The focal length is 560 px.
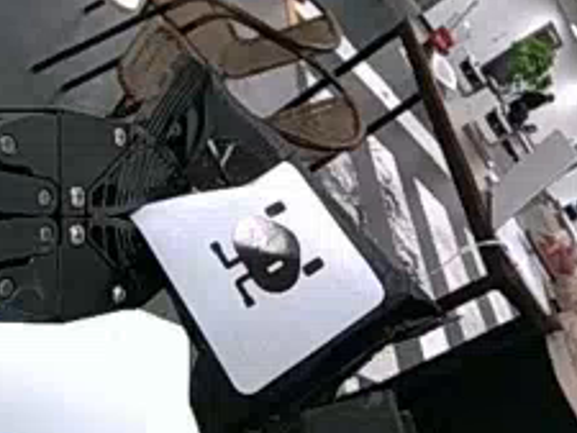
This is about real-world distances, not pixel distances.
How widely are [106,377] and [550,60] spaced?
9888 millimetres

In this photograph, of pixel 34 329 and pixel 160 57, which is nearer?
pixel 34 329

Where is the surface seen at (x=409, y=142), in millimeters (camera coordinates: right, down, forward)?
(1167, -717, 5246)

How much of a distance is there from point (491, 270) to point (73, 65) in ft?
5.005

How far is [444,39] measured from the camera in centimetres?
192.0

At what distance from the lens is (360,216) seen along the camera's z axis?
130.48 inches

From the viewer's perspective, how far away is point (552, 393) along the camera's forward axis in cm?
140.4

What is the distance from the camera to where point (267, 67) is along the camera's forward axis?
6.102 feet

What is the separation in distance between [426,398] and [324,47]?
1152 mm

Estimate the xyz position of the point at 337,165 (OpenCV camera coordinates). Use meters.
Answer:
(0.310, -0.318, 3.438)

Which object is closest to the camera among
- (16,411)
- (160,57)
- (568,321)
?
(16,411)

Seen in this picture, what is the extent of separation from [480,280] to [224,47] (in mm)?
1233

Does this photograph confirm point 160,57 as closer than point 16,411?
No

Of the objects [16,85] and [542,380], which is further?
[16,85]

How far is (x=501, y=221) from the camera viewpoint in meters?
1.178

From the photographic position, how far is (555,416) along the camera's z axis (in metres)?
1.418

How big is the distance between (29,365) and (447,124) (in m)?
1.299

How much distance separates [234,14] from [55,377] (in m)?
1.350

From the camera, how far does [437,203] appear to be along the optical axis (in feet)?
16.258

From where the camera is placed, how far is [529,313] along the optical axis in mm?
1264

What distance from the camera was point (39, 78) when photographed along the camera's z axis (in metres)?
1.806

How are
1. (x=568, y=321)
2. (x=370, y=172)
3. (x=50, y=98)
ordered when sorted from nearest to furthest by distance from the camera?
(x=568, y=321) → (x=50, y=98) → (x=370, y=172)

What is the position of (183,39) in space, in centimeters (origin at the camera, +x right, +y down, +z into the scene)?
(-30.2, -52.1, 167.9)
